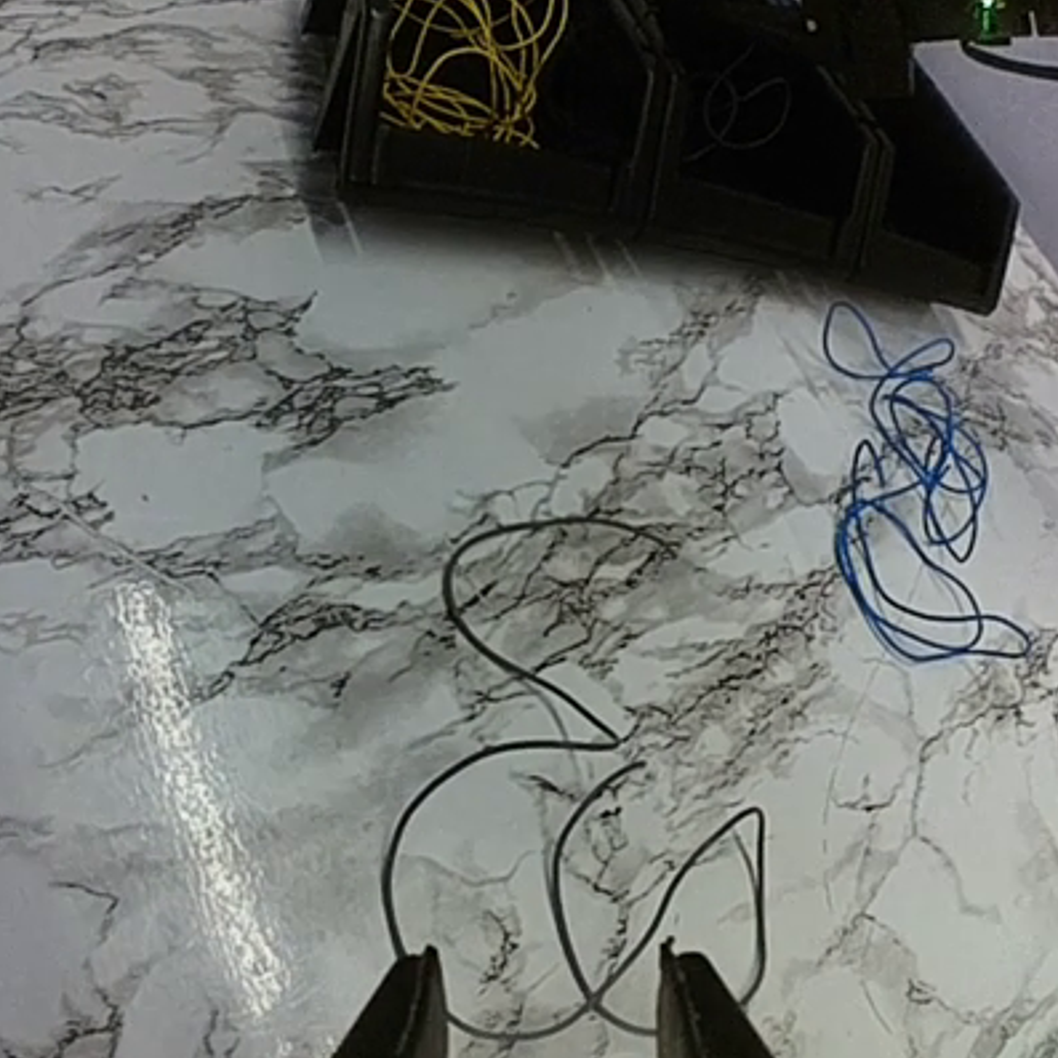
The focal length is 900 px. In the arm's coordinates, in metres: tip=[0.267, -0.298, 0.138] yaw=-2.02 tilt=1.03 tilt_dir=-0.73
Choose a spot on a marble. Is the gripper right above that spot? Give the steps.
Marble: at (91, 449)
Where the gripper would land: (331, 998)
Offset right in the picture ~ -0.085 m
Offset up in the picture ~ 0.140 m
Picture right, in the arm's axes = (cos(yaw), sin(yaw)) = (cos(-2.02), sin(-2.02)) = (-0.434, -0.901)
Picture up, in the arm's axes = (-sin(yaw), cos(yaw)) = (0.901, -0.434)
Move = offset right * picture right + offset up * picture up = -0.085 * (-0.434, -0.901) + 0.140 * (0.901, -0.434) = (0.163, 0.016) m
Target = tip + move = (0.267, -0.298) + (0.163, 0.016) = (0.430, -0.282) m
Distance to move = sqrt(0.163**2 + 0.016**2) = 0.164 m
Lined up (within 0.02 m)? 0.164 >= 0.02, so no
